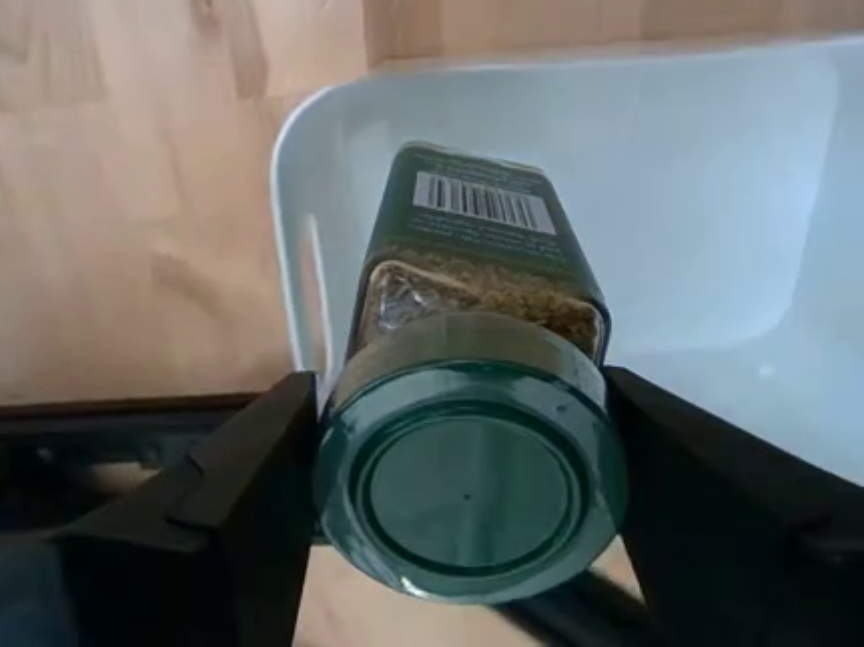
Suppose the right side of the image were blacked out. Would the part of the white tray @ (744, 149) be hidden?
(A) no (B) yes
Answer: B
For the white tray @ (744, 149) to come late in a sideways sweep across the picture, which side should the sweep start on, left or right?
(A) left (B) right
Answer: A
